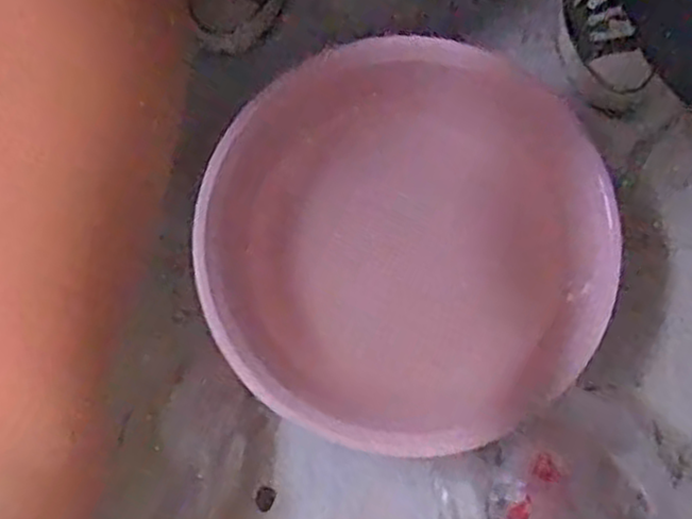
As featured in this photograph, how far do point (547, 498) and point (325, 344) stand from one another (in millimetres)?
250

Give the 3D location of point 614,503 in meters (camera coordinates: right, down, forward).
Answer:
(0.248, 0.223, 0.709)

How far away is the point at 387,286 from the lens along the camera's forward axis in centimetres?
77.8

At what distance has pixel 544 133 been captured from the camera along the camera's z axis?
0.794 meters

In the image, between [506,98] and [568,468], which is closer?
[568,468]

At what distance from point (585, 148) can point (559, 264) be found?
0.122 m

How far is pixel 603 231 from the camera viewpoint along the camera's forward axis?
73.9 centimetres

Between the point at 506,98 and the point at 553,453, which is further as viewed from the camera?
the point at 506,98

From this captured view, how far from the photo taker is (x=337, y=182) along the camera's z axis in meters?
0.808

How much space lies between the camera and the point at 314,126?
2.668 feet

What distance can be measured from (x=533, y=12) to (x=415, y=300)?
333 millimetres

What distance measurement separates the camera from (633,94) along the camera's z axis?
0.786m

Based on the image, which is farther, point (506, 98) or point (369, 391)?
point (506, 98)

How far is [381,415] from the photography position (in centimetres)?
70.7

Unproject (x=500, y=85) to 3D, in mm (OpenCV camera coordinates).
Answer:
(164, -183, 816)

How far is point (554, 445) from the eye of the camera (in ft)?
2.412

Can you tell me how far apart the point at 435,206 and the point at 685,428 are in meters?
0.326

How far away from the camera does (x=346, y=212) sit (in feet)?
2.630

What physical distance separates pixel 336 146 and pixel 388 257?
0.129m

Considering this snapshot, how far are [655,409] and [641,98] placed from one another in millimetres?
315

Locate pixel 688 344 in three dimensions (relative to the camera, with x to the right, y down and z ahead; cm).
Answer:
(34.0, 8.3, 75.8)
